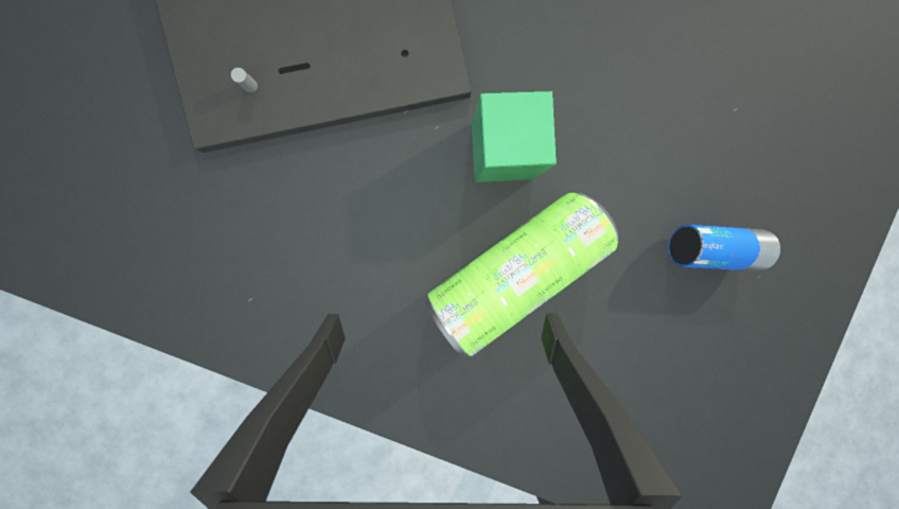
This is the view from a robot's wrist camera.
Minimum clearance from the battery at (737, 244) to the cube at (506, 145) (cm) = 12.2
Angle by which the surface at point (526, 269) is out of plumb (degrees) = 79
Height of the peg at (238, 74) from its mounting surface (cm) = 1.4
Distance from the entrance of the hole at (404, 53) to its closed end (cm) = 0.6
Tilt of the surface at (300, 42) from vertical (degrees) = 90
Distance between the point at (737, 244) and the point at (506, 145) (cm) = 18.7
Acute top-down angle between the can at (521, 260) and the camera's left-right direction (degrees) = 36
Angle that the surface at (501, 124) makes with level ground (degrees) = 0
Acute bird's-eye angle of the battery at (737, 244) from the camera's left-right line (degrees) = 3
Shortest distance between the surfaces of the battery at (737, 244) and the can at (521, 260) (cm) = 6.6
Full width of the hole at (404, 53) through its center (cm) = 0.6
